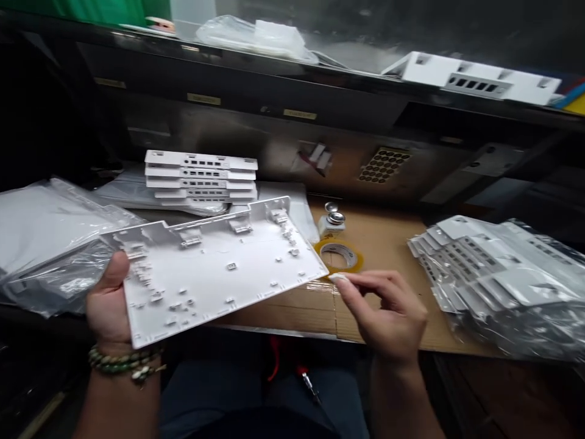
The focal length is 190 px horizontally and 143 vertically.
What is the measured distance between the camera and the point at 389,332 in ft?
0.613

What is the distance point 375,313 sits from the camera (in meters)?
0.201

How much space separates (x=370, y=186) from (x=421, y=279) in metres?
0.378

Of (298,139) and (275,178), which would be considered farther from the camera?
(275,178)

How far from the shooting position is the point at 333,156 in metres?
0.557

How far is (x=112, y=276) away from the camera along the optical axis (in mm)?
195

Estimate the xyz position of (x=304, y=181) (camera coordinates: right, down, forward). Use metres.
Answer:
(0.039, -0.163, 0.623)

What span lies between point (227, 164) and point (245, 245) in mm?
282

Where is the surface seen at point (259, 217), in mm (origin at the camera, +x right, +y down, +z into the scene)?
(-50, -4, 290)

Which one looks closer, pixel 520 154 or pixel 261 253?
pixel 261 253

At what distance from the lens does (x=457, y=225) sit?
1.360 feet

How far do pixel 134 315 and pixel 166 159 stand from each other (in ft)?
1.211

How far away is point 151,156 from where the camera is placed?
1.258 ft

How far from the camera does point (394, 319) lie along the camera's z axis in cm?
19.3

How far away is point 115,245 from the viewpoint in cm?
20.9

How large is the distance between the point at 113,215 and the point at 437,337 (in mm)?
665

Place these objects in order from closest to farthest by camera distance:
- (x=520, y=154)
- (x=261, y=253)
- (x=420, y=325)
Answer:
(x=420, y=325) → (x=261, y=253) → (x=520, y=154)

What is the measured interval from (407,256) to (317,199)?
36.5cm

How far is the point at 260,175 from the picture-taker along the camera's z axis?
2.056 ft

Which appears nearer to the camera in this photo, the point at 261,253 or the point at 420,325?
the point at 420,325

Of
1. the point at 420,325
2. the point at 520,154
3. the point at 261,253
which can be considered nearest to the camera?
the point at 420,325

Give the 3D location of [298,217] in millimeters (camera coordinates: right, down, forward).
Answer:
(14, -5, 504)

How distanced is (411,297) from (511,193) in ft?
3.053
